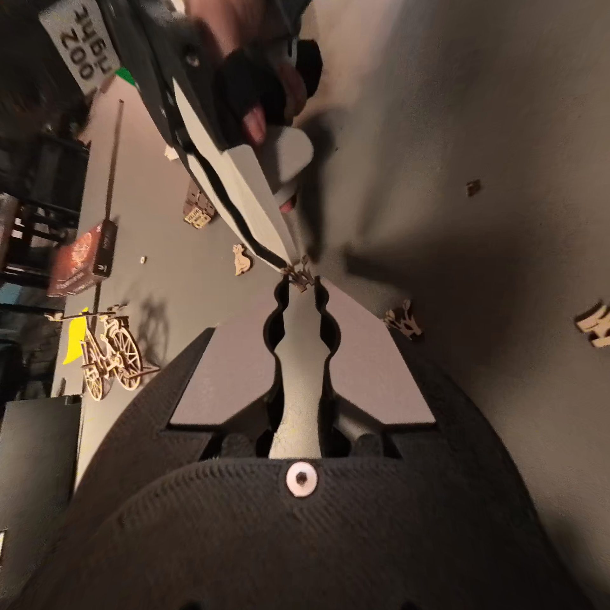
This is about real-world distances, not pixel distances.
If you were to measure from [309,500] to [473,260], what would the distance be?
122mm

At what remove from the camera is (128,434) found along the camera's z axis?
0.061 meters

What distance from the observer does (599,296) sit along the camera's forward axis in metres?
0.096

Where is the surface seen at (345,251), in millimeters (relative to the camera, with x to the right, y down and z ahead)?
(26, -34, 162)

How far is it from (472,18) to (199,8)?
0.144 meters

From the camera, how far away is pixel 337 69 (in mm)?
191

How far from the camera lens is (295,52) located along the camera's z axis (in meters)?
0.164

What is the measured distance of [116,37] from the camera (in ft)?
0.462

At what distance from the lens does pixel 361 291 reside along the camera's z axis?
0.152 meters

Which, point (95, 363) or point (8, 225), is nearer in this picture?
point (95, 363)

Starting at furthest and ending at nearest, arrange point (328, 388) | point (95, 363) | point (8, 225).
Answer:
1. point (8, 225)
2. point (95, 363)
3. point (328, 388)

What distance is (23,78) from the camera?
123 mm

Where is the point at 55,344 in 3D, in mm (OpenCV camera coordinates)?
(-2175, 345, 2233)

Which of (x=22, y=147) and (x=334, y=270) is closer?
(x=334, y=270)

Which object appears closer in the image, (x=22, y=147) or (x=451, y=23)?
(x=451, y=23)

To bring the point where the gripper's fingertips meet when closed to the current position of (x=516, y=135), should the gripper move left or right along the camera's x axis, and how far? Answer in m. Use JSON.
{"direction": "right", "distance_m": 0.099}

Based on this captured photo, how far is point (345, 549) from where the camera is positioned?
42mm

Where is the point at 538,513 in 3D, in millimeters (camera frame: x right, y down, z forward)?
(87, 77, 95)

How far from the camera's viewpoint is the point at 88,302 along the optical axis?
0.431 m

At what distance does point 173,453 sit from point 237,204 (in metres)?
0.123

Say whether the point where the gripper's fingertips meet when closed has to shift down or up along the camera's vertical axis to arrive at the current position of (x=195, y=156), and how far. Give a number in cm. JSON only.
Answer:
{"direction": "up", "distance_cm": 7.5}

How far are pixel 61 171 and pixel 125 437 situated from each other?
2336 millimetres

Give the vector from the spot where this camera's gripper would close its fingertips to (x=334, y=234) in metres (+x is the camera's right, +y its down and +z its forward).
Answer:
(0.019, -0.031, 0.017)

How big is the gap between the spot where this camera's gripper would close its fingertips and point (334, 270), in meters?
0.023

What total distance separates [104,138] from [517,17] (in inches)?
27.84

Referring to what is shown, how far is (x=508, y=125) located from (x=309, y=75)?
0.128 metres

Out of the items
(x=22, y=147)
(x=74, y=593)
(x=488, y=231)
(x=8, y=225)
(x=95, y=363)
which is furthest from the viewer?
(x=8, y=225)
